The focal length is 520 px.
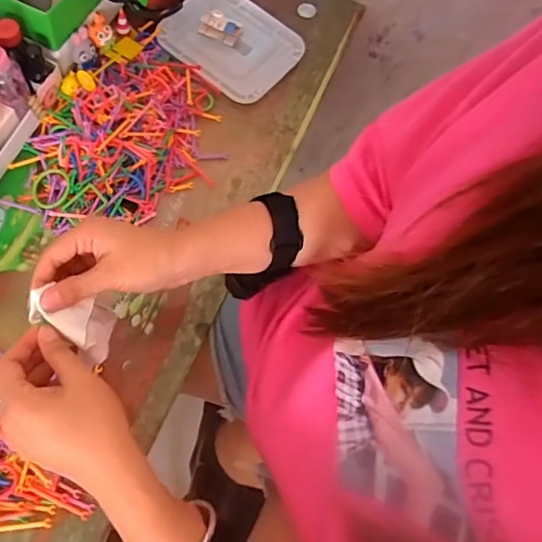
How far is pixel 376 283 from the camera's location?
35.3 cm

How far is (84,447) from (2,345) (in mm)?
231

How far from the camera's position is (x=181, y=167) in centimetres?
59.5

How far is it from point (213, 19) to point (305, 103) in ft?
0.513

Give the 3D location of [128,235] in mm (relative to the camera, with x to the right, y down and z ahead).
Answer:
(-115, -29, 396)

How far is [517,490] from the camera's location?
0.263 meters

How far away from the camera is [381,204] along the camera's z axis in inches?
16.65

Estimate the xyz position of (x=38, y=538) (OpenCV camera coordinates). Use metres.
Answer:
(-0.214, 0.239, 0.468)

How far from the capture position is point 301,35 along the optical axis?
2.235ft

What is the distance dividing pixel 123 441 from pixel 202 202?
0.309 metres

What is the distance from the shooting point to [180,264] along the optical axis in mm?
406

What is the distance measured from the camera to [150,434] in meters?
0.515

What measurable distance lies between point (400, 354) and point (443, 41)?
21.65 inches

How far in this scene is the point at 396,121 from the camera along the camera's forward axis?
40.9cm

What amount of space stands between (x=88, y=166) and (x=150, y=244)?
0.215m

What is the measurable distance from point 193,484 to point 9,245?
459mm

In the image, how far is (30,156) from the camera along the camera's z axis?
562 millimetres

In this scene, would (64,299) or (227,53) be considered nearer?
(64,299)

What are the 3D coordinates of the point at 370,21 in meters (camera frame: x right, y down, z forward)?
(0.131, -0.354, 0.742)
